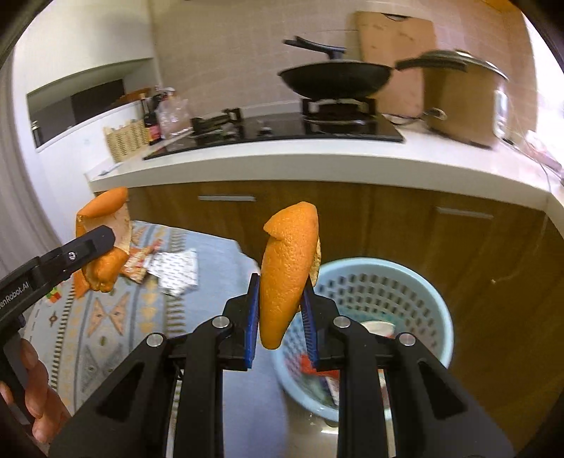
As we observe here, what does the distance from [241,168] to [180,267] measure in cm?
21.1

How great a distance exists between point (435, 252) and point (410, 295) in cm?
14.5

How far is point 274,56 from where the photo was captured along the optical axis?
2.262 feet

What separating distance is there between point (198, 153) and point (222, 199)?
127 millimetres

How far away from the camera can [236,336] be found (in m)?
0.07

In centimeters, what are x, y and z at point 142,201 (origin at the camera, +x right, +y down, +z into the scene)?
(-44.0, -8.9, 58.1)

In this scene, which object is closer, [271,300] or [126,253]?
[271,300]

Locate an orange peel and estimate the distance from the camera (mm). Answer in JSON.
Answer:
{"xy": [287, 271], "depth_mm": 102}

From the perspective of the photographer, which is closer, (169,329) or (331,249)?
(169,329)

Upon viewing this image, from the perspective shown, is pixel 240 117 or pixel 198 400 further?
pixel 240 117

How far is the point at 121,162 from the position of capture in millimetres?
699

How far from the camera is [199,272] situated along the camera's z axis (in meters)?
0.32

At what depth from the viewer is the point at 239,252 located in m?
0.35

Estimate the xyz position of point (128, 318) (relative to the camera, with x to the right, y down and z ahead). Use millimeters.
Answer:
(-231, 133, 247)

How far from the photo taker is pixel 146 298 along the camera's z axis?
10.85 inches

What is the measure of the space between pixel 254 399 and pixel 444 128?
25.49 inches

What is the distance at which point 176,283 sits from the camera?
0.936 ft

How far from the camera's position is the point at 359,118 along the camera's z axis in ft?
1.63
